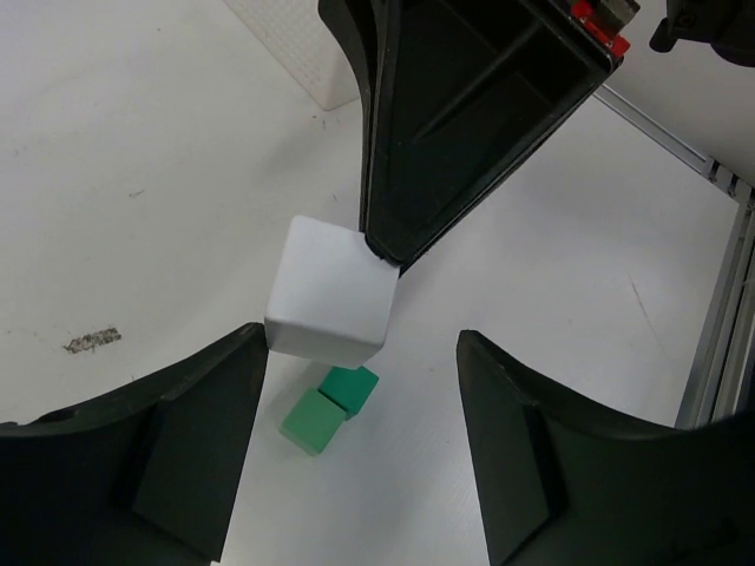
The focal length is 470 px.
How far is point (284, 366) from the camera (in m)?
0.318
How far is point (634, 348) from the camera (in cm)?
41.0
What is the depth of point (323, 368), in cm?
32.5
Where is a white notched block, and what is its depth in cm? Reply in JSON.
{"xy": [332, 297], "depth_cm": 11.5}
